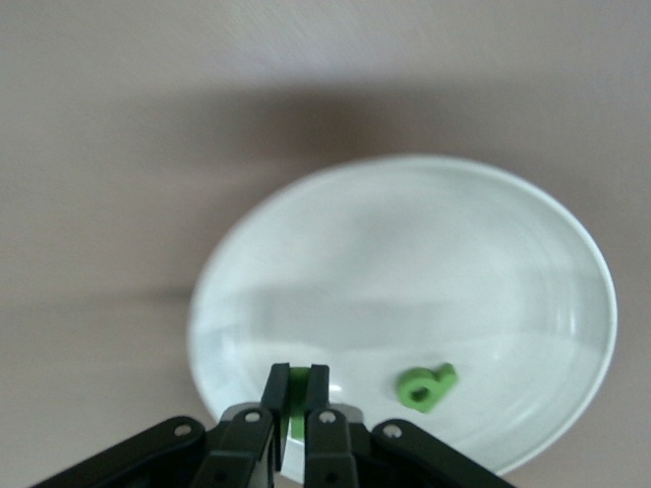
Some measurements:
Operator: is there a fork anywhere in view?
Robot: no, there isn't one
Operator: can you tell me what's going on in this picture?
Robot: a black gripper is holding something green over a white plate that has a small green piece with a hole in it, all on a plain beige-grey surface.
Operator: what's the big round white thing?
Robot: a plate or shallow dish
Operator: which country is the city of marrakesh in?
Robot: morocco
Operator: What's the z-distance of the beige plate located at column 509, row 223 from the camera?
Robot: 17.5 centimetres
